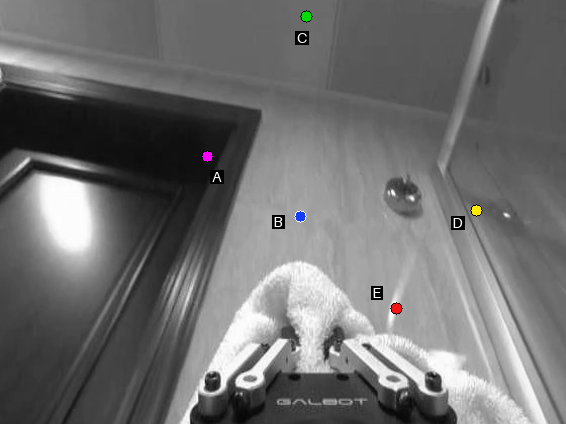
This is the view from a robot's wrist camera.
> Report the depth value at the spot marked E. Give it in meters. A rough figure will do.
By my estimate, the spot marked E is 0.59 metres from the camera.
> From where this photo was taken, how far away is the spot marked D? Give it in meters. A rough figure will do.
The photo places the spot marked D at a depth of 0.75 metres.
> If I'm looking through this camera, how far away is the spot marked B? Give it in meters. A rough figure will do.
From the lens, the spot marked B is about 0.75 metres away.
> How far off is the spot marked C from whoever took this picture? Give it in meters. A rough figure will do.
In camera coordinates, the spot marked C has a depth of 1.13 metres.
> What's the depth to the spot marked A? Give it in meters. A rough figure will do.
In camera coordinates, the spot marked A has a depth of 1.03 metres.
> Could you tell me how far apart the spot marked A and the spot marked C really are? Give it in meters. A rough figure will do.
The distance from the spot marked A to the spot marked C is 0.49 metres.
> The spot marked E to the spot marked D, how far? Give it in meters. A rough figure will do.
Taking depth into account, the spot marked E and the spot marked D are 0.32 metres apart.
